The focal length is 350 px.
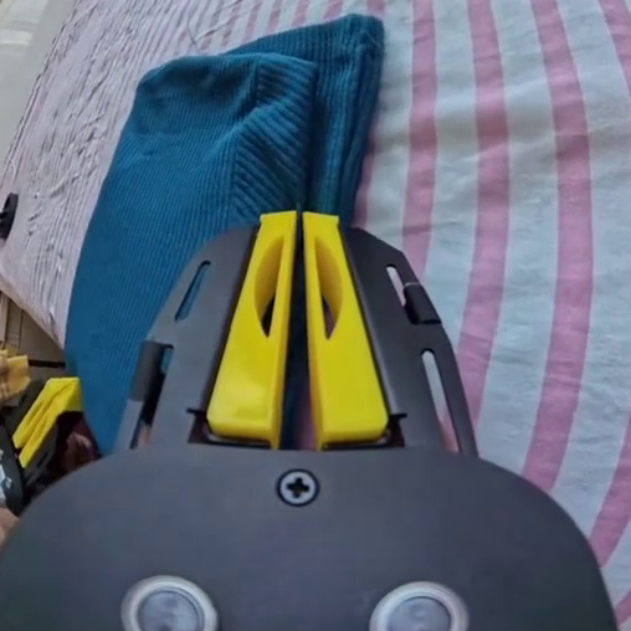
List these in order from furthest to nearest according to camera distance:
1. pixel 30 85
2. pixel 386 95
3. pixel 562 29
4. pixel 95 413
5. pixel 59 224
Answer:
1. pixel 30 85
2. pixel 59 224
3. pixel 95 413
4. pixel 386 95
5. pixel 562 29

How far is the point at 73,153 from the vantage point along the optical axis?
63.7 centimetres

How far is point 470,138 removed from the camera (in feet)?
0.538

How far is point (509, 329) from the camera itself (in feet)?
0.499

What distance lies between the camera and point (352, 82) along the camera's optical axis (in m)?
0.194

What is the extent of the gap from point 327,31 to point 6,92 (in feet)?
7.296

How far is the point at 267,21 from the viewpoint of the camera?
0.875ft

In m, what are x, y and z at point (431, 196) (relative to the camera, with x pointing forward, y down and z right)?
(0.182, -0.064, 0.067)

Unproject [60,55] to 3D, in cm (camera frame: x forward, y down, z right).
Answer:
(110.8, -120.6, -131.0)

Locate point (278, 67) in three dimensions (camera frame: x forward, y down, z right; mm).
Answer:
(208, -177, -26)

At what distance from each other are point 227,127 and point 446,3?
200 millimetres

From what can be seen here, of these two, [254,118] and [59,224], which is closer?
[254,118]

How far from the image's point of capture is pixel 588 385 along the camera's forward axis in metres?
0.128

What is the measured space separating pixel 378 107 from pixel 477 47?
3.00 inches

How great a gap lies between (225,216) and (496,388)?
203 millimetres

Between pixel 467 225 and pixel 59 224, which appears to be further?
pixel 59 224

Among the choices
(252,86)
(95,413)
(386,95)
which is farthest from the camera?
(95,413)

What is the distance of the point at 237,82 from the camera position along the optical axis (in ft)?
0.794

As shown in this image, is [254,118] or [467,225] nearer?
[467,225]

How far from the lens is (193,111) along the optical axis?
283 mm

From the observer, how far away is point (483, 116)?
15.7 centimetres

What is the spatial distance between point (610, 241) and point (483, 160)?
3.08 inches

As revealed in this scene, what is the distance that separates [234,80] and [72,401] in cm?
35.9
